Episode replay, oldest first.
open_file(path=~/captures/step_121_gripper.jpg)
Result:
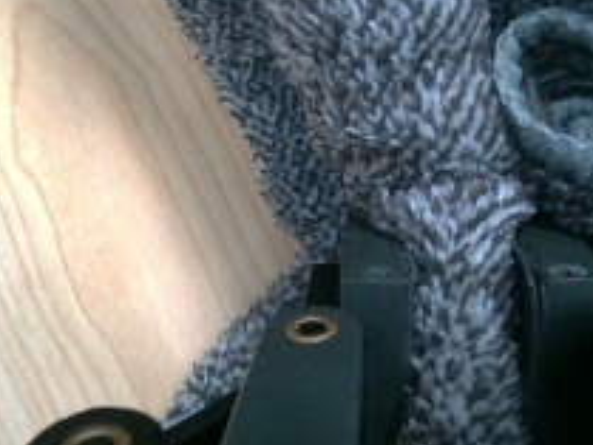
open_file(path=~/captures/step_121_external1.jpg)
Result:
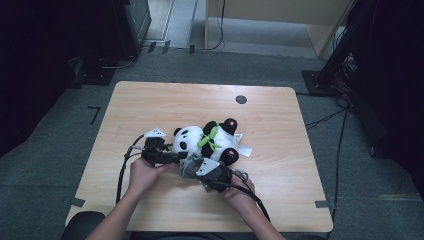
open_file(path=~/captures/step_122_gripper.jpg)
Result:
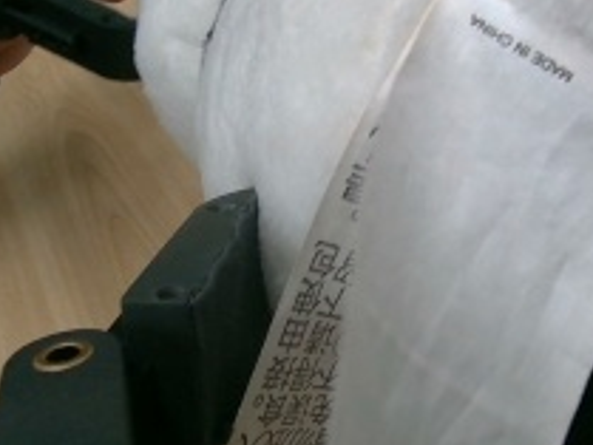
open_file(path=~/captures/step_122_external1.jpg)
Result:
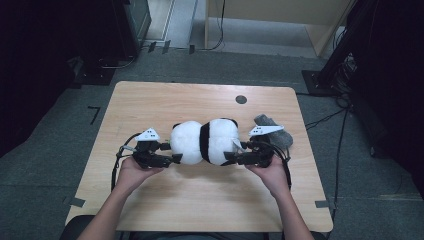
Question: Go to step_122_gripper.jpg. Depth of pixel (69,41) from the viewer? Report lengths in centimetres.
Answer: 20.1 centimeters

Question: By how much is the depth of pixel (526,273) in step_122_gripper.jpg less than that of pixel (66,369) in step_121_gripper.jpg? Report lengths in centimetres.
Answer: 4.8 centimeters

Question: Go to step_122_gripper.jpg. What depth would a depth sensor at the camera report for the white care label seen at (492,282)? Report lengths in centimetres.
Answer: 6.7 centimeters

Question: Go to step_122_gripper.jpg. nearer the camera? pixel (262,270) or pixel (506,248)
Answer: pixel (506,248)

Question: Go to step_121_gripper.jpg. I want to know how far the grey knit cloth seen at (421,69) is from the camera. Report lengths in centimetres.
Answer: 7.9 centimeters

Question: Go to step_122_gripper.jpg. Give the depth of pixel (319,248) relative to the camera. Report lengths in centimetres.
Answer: 7.6 centimeters

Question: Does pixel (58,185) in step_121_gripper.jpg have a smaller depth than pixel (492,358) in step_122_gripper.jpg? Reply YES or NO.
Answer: NO

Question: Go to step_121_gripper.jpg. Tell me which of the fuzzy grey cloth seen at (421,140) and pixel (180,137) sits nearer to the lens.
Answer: the fuzzy grey cloth seen at (421,140)

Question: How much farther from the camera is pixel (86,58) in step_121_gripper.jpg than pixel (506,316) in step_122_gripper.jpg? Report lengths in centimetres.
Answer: 6.2 centimeters

